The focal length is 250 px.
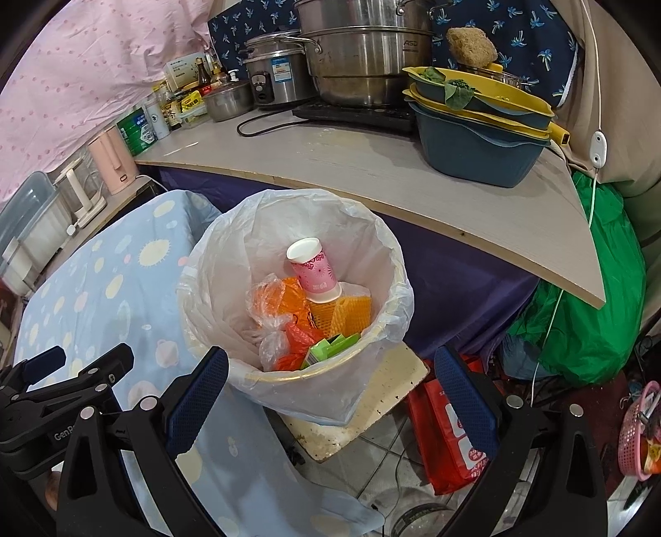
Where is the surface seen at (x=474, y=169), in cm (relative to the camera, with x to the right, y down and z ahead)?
(19.4, -14.9, 29.0)

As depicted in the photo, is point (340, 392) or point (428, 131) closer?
point (340, 392)

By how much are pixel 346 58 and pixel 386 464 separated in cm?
109.7

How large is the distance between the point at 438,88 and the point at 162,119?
3.468 feet

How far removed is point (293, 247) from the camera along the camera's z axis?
1.215 ft

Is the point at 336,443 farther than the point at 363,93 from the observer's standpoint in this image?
No

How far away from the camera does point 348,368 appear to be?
206 mm

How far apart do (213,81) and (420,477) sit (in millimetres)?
1735

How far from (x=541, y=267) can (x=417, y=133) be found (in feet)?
1.175

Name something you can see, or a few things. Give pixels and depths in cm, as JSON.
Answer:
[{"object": "pink paper cup", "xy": [314, 273], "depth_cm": 35.6}, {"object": "counter", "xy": [372, 165], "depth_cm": 35.1}]

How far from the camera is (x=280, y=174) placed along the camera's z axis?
361 mm

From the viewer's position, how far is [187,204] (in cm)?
44.5

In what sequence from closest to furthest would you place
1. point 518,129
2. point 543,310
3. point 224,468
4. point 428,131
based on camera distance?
1. point 224,468
2. point 518,129
3. point 428,131
4. point 543,310

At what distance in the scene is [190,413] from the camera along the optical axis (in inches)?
2.76

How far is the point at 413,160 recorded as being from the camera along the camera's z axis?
357 mm

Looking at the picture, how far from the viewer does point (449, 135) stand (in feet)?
0.862

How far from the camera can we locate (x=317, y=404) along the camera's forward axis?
0.227m

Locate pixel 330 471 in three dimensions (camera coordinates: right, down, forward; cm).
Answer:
(-0.8, 66.2, 69.1)
